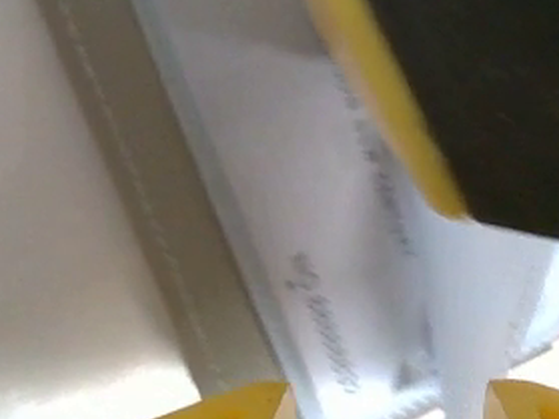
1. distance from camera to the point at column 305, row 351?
0.132m
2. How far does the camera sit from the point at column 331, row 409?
0.136m
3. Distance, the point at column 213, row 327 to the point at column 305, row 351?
0.016m
